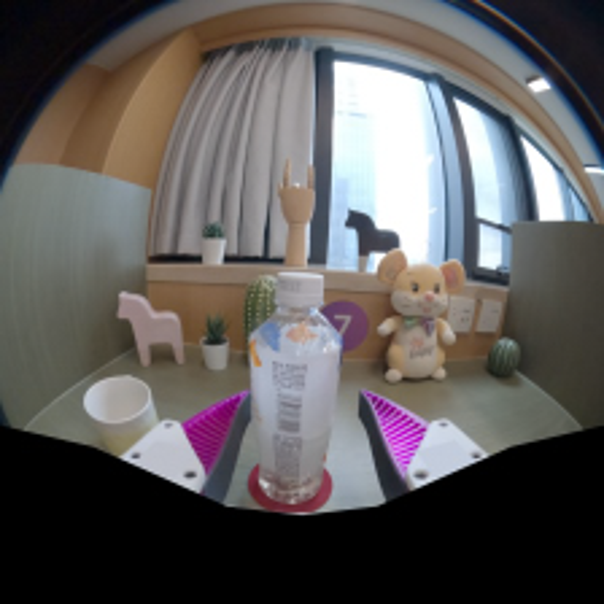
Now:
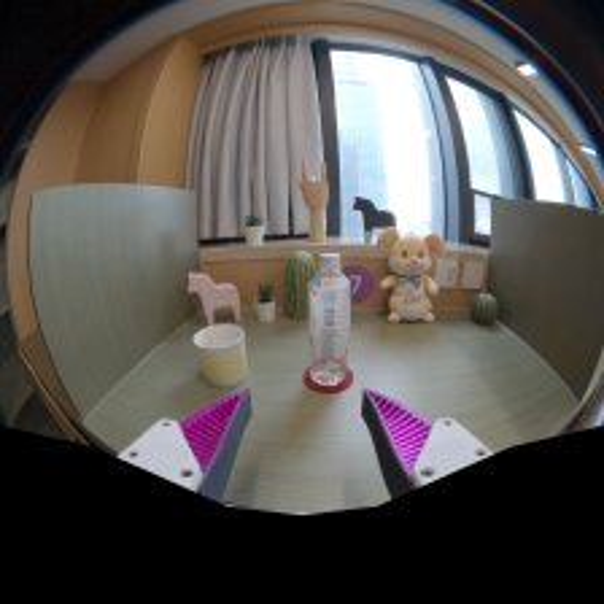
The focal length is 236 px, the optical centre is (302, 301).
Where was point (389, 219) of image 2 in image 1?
[393, 240]
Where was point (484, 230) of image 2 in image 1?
[489, 265]
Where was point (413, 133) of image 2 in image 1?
[416, 154]
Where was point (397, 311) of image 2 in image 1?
[400, 367]
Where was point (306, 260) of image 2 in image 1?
[273, 287]
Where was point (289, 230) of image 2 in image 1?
[264, 253]
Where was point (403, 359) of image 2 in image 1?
hidden
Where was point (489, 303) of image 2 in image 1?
[511, 350]
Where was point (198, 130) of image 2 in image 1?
[179, 131]
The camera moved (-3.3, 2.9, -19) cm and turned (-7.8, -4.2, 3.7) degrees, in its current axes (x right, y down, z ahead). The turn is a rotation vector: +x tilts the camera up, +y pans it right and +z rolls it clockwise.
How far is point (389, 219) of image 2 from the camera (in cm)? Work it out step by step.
In image 1: (393, 240)
Lens distortion: too large to triangulate
Depth by eye ≈ 67.4 cm
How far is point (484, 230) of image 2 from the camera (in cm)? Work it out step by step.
In image 1: (489, 265)
Lens distortion: too large to triangulate
Depth by eye ≈ 106.6 cm
